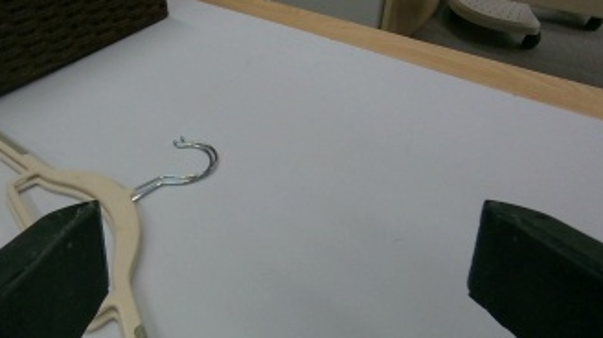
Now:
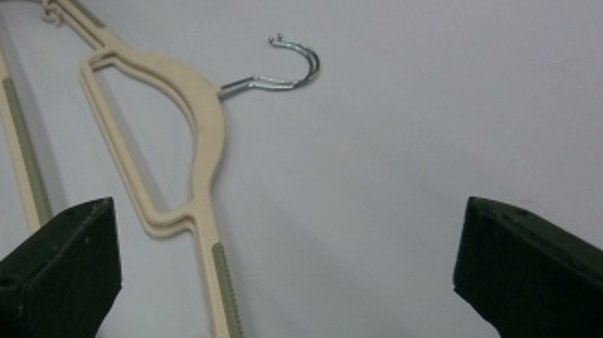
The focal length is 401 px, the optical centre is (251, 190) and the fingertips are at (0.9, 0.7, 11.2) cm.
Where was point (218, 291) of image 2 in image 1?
out of view
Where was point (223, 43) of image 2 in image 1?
[133, 151]
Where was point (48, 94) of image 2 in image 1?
out of view
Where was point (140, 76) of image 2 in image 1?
[62, 190]
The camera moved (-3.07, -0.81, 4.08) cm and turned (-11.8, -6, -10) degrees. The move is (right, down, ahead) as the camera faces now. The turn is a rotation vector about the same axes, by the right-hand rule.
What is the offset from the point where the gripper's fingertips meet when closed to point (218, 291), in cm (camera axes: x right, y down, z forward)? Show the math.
Same point in image 1: out of view, so can't triangulate
Estimated depth ≈ 19.2 cm
Right of the camera = (x − centre x) × depth ÷ focal length = (218 − 251) × 19.2 ÷ 401 = -1.6 cm
Down from the camera = (y − centre y) × depth ÷ focal length = (291 − 190) × 19.2 ÷ 401 = 4.8 cm
From the fingertips = (right, down, depth) − fingertips = (-1.6, 4.8, 19.2) − (0.9, 0.7, 11.2) = (-2.5, 4.1, 8.0) cm
Between the fingers? no
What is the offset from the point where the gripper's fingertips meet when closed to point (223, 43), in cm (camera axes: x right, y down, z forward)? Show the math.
Same point in image 1: (133, 151)
Lens distortion: small
With the camera's turn undone = (133, 151) rotated by (11.8, 6, 10) degrees = (189, 50)
Disparity in x = 189 − 223 = -34 px
Pixels from centre = 189 − 251 = -62 px
Depth = (focal length × move right − pixels from centre × move ahead) ÷ disparity = (401 × (-3.07) − (-62) × 4.08) ÷ (-34) = (-1231.07 − (-252.96)) ÷ (-34) = -978.11 ÷ (-34) = 28.8 cm
Right of the camera = (x − centre x) × depth ÷ focal length = (223 − 251) × 28.8 ÷ 401 = -2.0 cm
Down from the camera = (y − centre y) × depth ÷ focal length = (43 − 190) × 28.8 ÷ 401 = -10.6 cm
From the fingertips = (right, down, depth) − fingertips = (-2.0, -10.6, 28.8) − (0.9, 0.7, 11.2) = (-2.9, -11.3, 17.6) cm
Between the fingers? no
